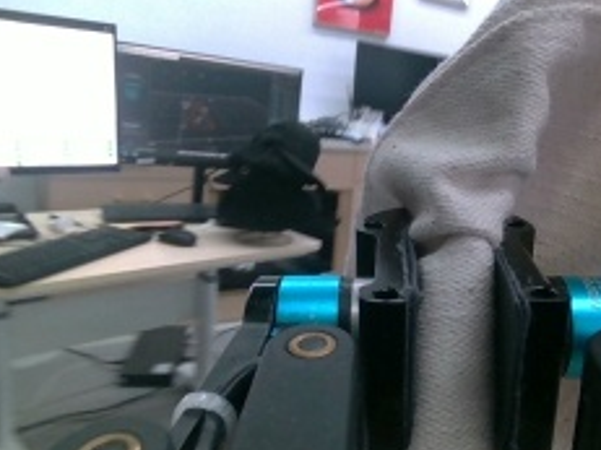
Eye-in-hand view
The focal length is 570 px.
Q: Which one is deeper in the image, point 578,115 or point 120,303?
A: Point 120,303
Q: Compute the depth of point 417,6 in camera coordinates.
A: 3.27 meters
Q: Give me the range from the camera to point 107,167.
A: 1.53 meters
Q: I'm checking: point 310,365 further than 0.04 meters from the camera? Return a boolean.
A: True
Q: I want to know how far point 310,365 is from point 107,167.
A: 1.55 meters
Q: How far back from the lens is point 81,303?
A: 1.71 meters
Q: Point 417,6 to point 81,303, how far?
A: 2.53 meters
